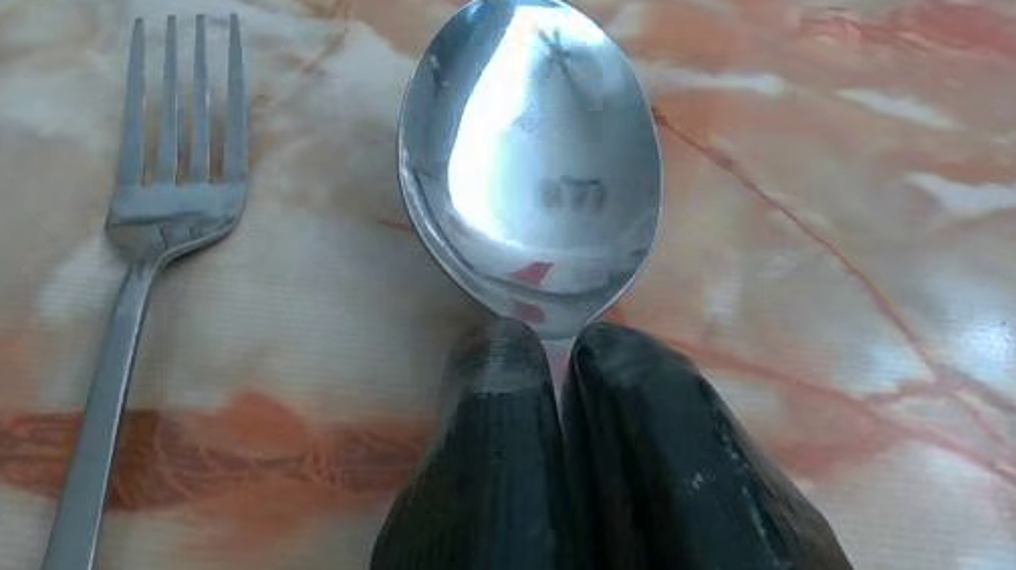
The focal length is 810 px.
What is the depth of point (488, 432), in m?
0.078
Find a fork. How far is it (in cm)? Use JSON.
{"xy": [176, 192], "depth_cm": 14.3}
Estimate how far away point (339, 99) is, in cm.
16.3
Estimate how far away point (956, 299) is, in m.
0.131
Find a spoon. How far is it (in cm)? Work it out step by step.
Position in the image: (533, 154)
Endpoints: (425, 52), (640, 267)
Span in pixels = √((640 − 425)² + (267 − 52)²) = 304 px
Actual span ≈ 4.8 cm
Depth = focal length × actual span / span in pixels = 810 × 4.8 / 304 = 12.8 cm
